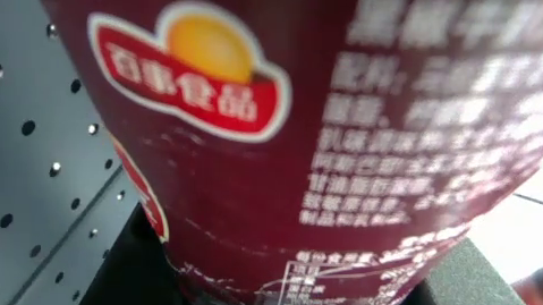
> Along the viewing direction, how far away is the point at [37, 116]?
Close to 12.2cm.
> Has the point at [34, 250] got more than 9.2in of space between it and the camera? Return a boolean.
false
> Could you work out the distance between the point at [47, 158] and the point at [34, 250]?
The distance is about 3.7cm.
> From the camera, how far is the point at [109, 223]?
18.8cm, roughly.
